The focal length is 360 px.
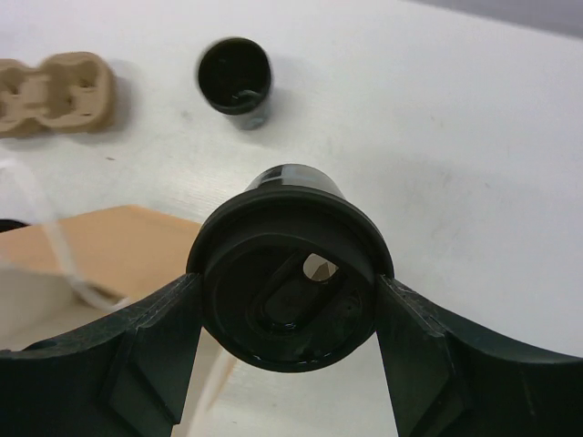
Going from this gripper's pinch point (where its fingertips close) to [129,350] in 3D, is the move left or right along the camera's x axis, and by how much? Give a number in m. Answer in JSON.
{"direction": "left", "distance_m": 0.033}

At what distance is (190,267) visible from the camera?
0.467ft

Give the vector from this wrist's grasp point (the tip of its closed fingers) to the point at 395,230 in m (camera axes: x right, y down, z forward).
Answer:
(0.148, 0.000, 0.340)

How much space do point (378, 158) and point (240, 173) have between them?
195 mm

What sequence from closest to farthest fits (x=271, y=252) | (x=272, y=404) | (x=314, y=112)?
(x=271, y=252) < (x=272, y=404) < (x=314, y=112)

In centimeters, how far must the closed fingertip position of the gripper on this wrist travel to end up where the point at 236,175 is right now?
37.9

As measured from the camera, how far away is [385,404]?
18.18 inches

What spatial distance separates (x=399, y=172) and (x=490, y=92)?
0.176 metres

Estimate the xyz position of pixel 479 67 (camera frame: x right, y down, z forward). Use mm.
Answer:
(273, -215, 510)

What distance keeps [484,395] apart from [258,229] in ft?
0.277

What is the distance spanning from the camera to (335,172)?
50.4 cm

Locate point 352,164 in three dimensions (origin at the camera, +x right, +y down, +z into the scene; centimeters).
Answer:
(8.8, -7.4, 50.4)

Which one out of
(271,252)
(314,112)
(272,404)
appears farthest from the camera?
(314,112)

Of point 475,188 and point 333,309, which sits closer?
point 333,309

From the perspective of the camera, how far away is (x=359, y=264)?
5.15 inches

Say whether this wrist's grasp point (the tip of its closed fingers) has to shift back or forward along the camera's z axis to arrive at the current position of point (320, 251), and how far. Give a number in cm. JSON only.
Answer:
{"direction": "back", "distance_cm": 2.2}

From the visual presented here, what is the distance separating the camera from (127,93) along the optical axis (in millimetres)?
539

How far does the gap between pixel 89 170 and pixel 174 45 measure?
0.228 metres

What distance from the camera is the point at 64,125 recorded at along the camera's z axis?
47.1cm

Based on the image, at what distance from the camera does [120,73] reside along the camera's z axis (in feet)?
1.783

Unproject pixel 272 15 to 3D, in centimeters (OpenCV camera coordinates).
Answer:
(-2.5, -30.7, 54.0)

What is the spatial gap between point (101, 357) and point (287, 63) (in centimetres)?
52.8

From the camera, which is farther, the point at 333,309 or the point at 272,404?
the point at 272,404

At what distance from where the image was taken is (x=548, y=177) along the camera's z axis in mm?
485

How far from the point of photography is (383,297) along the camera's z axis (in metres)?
0.129

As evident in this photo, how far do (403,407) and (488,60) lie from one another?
0.553 metres

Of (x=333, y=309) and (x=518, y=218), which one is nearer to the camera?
(x=333, y=309)
